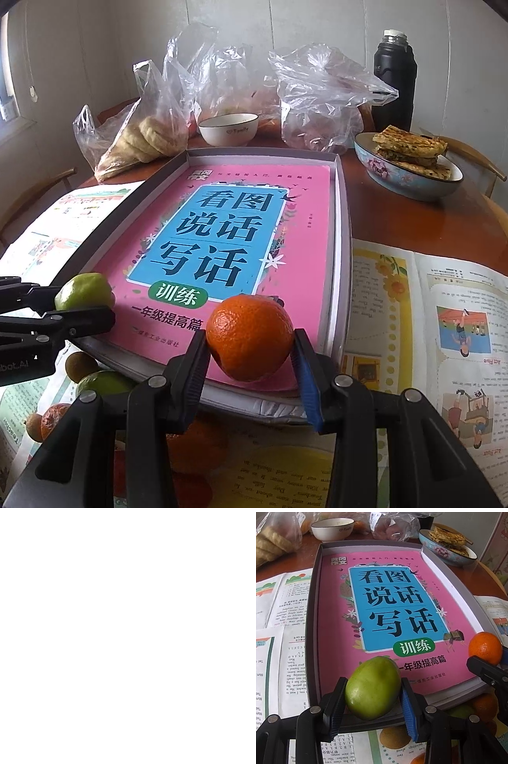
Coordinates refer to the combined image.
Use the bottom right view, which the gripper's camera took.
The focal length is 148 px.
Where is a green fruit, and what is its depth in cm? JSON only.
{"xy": [372, 691], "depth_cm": 9.3}
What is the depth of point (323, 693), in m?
0.12
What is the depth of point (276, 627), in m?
0.17
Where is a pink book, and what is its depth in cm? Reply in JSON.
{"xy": [392, 613], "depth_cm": 18.2}
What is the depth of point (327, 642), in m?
0.15
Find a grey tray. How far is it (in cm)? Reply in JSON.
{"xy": [311, 623], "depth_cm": 14.1}
